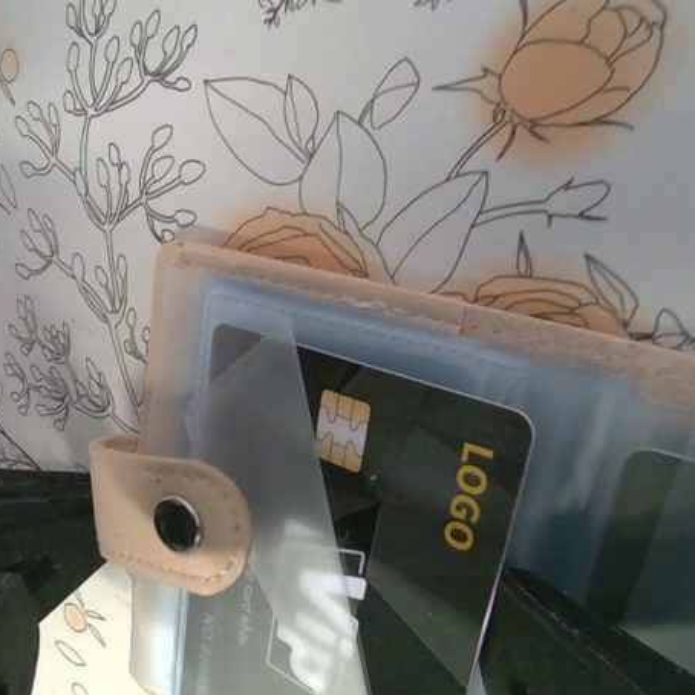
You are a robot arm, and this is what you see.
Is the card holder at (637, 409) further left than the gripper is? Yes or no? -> No.
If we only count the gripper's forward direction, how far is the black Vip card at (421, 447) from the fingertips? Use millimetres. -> 8
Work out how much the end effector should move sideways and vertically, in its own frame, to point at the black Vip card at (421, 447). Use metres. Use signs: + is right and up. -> (0.02, 0.02)
